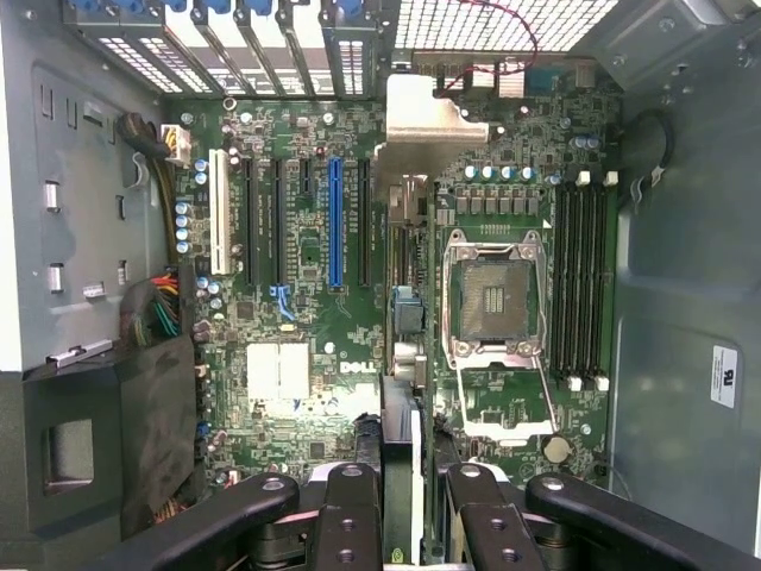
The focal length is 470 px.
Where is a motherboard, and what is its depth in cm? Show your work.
Pixel: (297, 357)
Endpoints: (197, 291), (612, 279)
Apparent size = sqrt((612 - 197)^2 + (291 - 279)^2) = 415 px
True size ≈ 30.3 cm
Distance from the camera = focal length * true size / apparent size = 470 * 30.3 / 415 = 34.3 cm
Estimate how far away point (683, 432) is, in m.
0.270
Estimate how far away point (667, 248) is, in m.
0.289
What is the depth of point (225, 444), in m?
0.349
